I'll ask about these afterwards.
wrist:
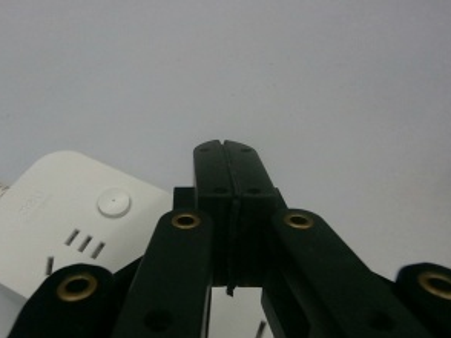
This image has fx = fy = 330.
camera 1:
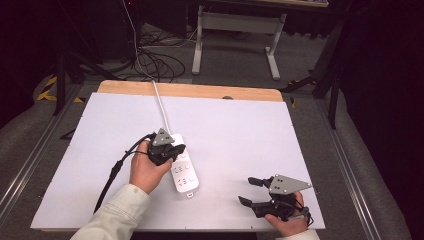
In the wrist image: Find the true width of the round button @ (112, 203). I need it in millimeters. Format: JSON {"estimate_mm": 15}
